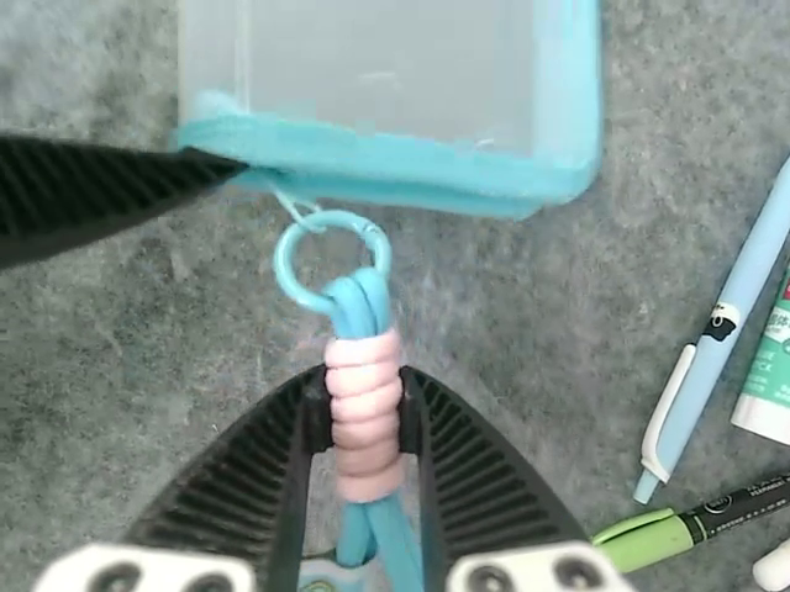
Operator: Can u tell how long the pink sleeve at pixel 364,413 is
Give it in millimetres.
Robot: 35 millimetres
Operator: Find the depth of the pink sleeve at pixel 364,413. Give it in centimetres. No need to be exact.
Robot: 12 centimetres
